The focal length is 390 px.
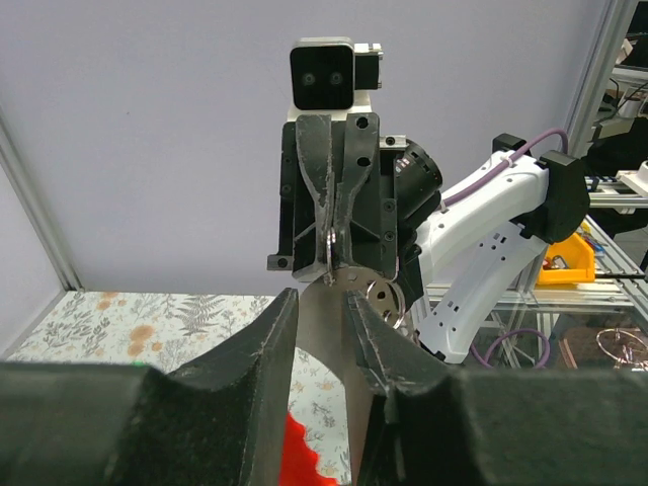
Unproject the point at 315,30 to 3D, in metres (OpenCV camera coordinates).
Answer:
(-0.017, -0.342, 0.615)

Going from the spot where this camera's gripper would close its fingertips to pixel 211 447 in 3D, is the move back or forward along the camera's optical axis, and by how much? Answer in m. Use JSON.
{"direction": "back", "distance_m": 0.099}

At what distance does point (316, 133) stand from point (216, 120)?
53.3 cm

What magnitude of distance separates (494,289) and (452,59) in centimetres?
37.7

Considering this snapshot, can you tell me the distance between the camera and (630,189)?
1.20m

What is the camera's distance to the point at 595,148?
1.36 m

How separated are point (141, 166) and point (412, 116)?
1.703 feet

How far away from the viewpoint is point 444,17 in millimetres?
597

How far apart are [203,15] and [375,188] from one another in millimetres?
548

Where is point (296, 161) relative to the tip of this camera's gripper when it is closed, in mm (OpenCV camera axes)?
(-15, -71, 91)

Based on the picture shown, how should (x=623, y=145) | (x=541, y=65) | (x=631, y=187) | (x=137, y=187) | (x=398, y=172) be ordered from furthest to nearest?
(x=623, y=145) > (x=631, y=187) > (x=137, y=187) > (x=541, y=65) > (x=398, y=172)

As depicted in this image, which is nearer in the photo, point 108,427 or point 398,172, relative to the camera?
point 108,427

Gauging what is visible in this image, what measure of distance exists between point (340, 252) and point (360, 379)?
81 millimetres

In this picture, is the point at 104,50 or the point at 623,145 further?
the point at 623,145

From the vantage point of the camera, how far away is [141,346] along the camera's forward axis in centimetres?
74.1

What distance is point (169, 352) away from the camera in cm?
72.7

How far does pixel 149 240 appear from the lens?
33.62 inches

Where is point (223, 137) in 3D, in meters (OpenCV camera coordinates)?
(-0.188, -0.203, 0.717)

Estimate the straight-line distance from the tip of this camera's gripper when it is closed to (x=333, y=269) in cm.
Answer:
1.6

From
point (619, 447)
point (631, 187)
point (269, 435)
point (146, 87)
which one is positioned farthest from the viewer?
point (631, 187)

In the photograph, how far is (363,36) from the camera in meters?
0.62

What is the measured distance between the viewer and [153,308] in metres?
0.83

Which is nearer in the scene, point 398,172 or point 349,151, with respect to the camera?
point 349,151

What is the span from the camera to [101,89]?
681mm

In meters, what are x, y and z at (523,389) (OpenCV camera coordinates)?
(0.016, 0.012, 0.032)

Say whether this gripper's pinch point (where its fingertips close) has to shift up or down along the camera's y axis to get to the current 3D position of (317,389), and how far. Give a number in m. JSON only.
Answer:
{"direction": "down", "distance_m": 0.216}
